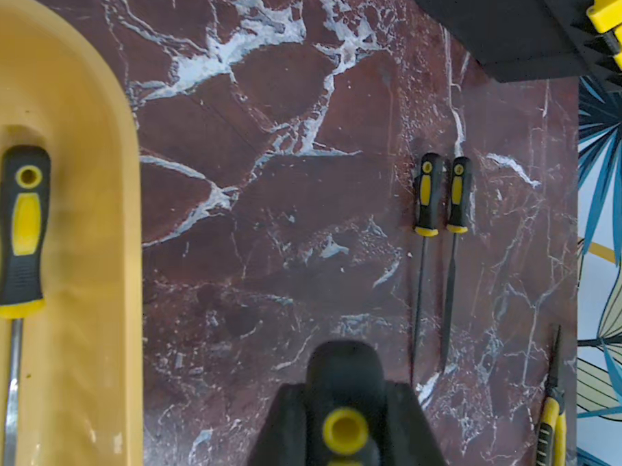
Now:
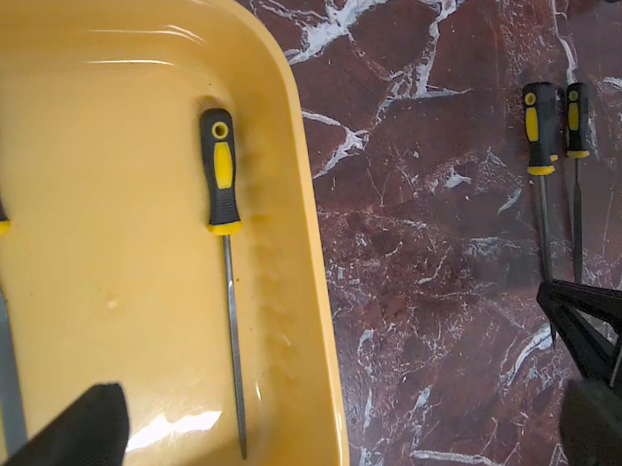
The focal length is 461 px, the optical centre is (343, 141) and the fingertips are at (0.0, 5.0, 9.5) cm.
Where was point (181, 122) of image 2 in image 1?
out of view
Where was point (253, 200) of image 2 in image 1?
[65, 272]
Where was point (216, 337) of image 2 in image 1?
out of view
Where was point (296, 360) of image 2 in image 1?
out of view
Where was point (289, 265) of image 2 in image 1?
[96, 360]
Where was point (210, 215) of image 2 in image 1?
out of view
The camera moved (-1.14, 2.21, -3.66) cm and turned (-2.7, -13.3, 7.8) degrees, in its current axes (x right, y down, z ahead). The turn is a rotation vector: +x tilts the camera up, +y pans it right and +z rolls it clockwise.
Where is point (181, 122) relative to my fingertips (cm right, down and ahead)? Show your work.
Same point in image 1: out of view, so can't triangulate
Depth by eye ≈ 23.8 cm
Right of the camera = (x − centre x) × depth ÷ focal length = (181 − 343) × 23.8 ÷ 461 = -8.4 cm
Down from the camera = (y − centre y) × depth ÷ focal length = (122 − 141) × 23.8 ÷ 461 = -1.0 cm
From the fingertips = (right, down, depth) − fingertips = (-8.4, -1.0, 23.8) − (0.0, 5.0, 9.5) = (-8.4, -6.0, 14.3) cm
If I closed now, would that point be between the fingertips? no
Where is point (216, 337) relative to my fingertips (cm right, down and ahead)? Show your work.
Same point in image 1: out of view, so can't triangulate
Depth by eye ≈ 24.0 cm
Right of the camera ≈ -6.6 cm
Down from the camera ≈ 9.6 cm
From the fingertips = (right, down, depth) − fingertips = (-6.6, 9.6, 24.0) − (0.0, 5.0, 9.5) = (-6.6, 4.6, 14.5) cm
If I closed now, would that point be between the fingertips? no
